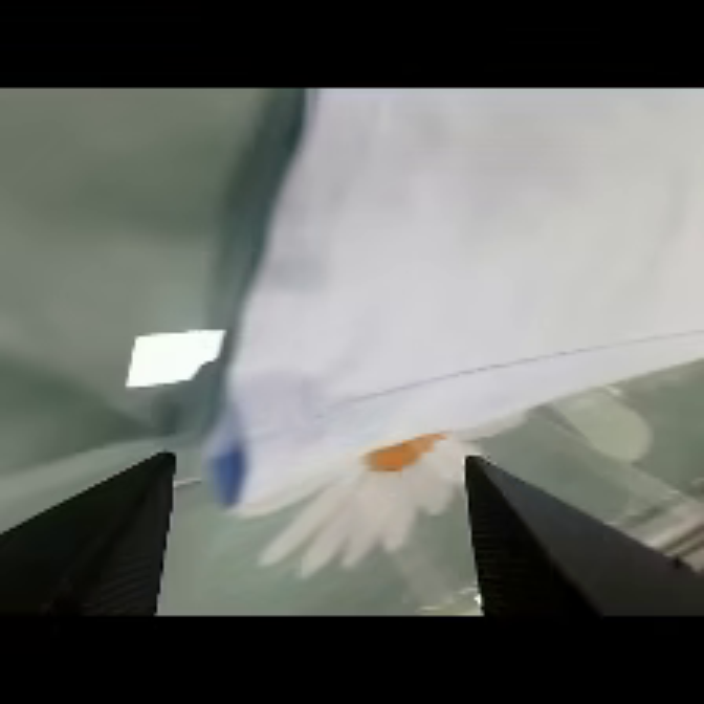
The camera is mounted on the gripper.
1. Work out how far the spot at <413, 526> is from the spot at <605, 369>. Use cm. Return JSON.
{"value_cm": 9.4}
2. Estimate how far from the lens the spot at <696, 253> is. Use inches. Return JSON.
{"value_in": 10.8}
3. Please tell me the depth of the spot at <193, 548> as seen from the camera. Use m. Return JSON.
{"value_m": 0.200}
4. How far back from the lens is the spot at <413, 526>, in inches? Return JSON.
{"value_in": 10.2}
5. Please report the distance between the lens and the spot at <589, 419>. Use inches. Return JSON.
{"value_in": 11.7}
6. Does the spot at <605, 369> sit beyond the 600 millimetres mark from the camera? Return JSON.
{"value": false}
